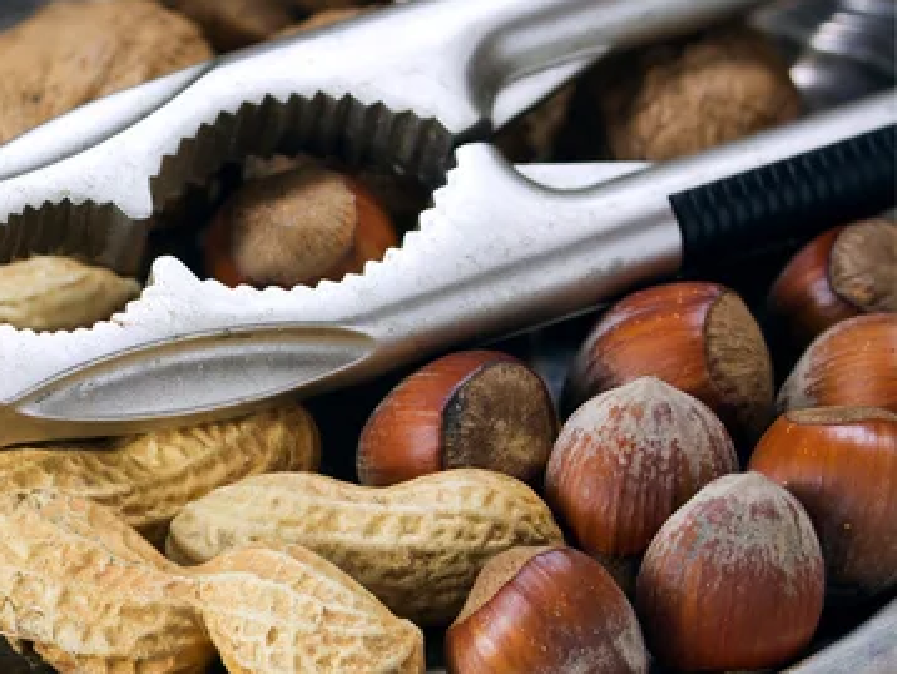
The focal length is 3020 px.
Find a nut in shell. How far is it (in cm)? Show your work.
Location: (374, 529)
Opposite edges: (174, 519), (559, 539)
Apparent size = sqrt((559 - 174)^2 + (539 - 519)^2) = 386 px
Physical size ≈ 3.7 cm
Distance = focal length * physical size / apparent size = 3020 * 3.7 / 386 = 28.9 cm
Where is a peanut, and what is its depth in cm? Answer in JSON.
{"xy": [186, 615], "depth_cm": 28.3}
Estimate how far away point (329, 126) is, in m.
0.318
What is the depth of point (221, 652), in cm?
28.2
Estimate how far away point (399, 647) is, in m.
0.276
